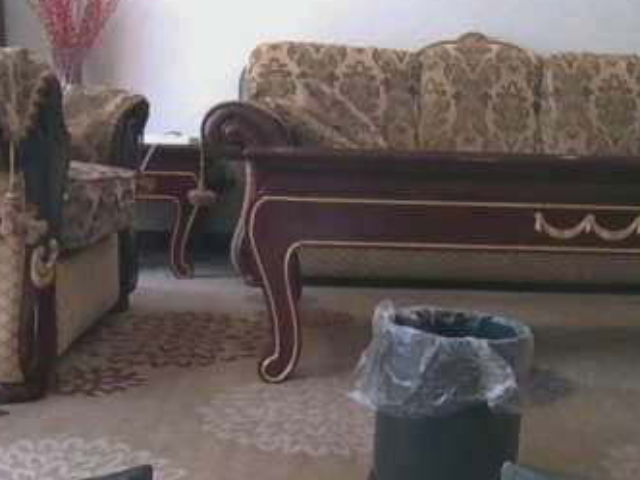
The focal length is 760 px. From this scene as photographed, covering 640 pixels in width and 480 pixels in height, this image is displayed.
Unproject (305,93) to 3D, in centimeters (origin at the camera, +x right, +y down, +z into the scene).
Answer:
(-5.6, -53.3, 284.5)

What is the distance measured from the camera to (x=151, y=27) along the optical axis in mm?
3558

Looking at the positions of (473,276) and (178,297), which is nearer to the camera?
(178,297)

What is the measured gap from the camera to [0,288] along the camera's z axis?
138.8 centimetres

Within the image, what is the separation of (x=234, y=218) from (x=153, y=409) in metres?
1.819

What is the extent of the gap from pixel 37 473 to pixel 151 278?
171.7 cm

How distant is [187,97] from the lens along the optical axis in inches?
141.80

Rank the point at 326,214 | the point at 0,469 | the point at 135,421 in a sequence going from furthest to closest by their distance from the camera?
the point at 326,214 → the point at 135,421 → the point at 0,469

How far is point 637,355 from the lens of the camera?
1983 millimetres

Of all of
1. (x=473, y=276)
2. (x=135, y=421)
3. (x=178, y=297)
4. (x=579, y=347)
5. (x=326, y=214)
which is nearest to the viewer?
(x=135, y=421)

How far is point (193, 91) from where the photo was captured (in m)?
3.599

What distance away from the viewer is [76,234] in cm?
162.4

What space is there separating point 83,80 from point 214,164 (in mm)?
1025

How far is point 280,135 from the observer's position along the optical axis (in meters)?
2.749

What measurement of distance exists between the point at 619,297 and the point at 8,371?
219.3cm

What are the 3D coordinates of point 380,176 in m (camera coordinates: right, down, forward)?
(0.124, -0.129, 1.598)

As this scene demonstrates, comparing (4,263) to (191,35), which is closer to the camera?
(4,263)

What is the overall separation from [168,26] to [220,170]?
0.929m

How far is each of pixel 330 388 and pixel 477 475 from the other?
610 mm

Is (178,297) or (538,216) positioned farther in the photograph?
(178,297)

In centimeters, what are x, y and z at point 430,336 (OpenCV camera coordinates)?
(14.9, 13.1, 102.7)

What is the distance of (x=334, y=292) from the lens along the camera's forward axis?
270.8 cm

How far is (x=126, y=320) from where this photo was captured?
7.071ft
